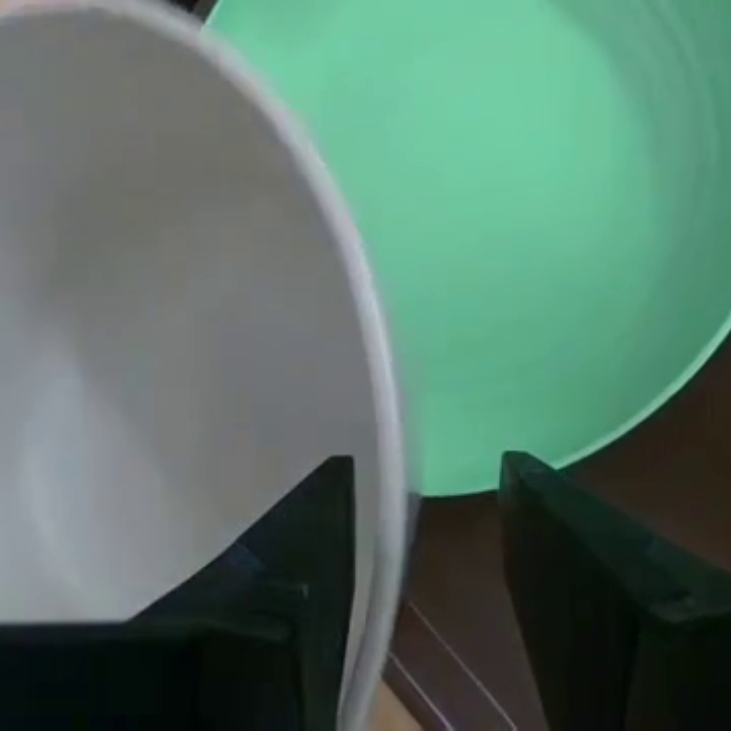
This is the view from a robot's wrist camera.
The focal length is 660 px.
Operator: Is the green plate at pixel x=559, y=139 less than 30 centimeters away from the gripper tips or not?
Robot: yes
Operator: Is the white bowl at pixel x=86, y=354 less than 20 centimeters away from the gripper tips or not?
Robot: yes
